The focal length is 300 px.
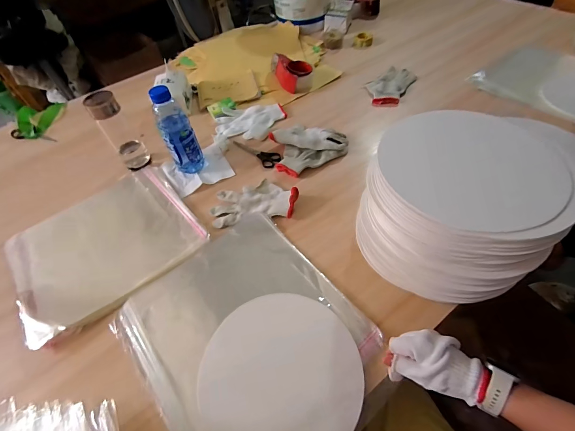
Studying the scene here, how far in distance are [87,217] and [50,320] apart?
0.248 m

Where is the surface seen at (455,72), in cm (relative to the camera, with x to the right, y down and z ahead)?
(52.5, -44.6, 93.7)

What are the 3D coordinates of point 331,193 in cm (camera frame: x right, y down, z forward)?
(9.8, -4.9, 66.6)

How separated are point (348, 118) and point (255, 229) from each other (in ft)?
1.421

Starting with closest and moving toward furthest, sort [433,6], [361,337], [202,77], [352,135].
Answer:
[361,337]
[352,135]
[202,77]
[433,6]

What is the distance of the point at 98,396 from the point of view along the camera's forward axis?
45.0 centimetres

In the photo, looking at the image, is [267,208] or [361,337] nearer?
[361,337]

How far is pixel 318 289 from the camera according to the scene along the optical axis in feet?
1.709

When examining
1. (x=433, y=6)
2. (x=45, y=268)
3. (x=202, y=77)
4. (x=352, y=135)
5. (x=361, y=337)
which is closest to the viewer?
(x=361, y=337)

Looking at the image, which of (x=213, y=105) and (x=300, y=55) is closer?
(x=213, y=105)

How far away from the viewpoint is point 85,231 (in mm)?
648

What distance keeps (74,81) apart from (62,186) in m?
1.680

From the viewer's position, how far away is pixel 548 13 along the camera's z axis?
107.5 centimetres

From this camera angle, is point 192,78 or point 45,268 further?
point 192,78

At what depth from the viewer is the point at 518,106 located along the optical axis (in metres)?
0.817

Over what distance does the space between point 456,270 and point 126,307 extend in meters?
0.540

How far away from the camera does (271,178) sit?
2.296ft

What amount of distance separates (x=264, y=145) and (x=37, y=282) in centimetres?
56.1

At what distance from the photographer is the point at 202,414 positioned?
429 mm

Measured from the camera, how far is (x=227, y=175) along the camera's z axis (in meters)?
0.722

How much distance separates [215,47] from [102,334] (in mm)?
1021

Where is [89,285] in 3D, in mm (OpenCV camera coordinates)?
(-366, 130, 555)

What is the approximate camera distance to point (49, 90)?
195.7 centimetres
